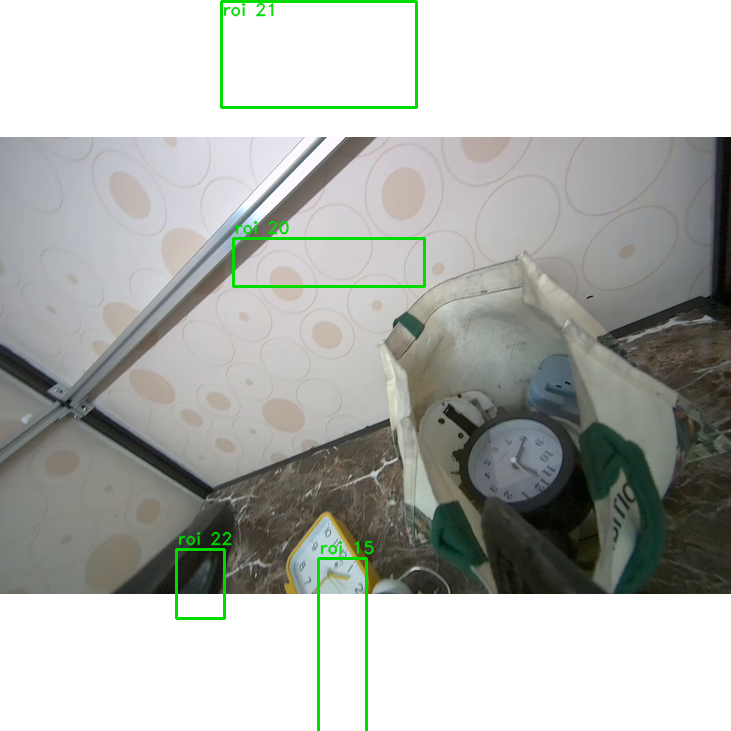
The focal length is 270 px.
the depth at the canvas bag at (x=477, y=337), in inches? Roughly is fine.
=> ~17 inches
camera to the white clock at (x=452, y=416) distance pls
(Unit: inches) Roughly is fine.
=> ~14 inches
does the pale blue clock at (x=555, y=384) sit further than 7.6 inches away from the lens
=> Yes
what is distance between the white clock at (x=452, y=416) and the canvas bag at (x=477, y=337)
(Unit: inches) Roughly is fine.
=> ~5 inches
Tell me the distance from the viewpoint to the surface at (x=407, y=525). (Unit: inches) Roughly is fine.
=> ~14 inches
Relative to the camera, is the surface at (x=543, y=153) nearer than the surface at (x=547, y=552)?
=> No
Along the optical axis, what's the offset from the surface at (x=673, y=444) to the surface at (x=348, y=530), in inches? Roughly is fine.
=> ~8 inches
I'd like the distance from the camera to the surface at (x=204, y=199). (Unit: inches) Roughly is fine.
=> ~15 inches
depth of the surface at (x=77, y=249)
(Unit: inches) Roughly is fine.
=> ~17 inches
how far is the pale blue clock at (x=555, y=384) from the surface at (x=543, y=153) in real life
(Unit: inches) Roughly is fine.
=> ~10 inches
